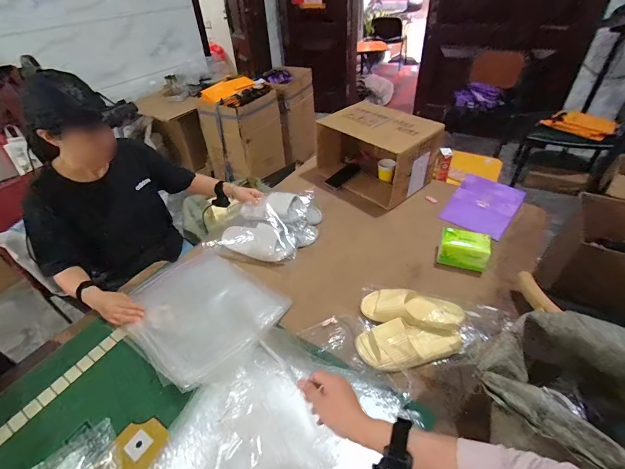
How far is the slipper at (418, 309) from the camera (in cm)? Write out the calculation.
Edge pixels: (359, 304), (463, 310)
Real size across the view ≈ 26.4 cm
Size in the image = √((463 − 359)² + (310 − 304)²) = 104 px
Focal length ≈ 320 px
Distance = focal length × real size / size in the image = 320 × 26.4 / 104 = 81.2 cm
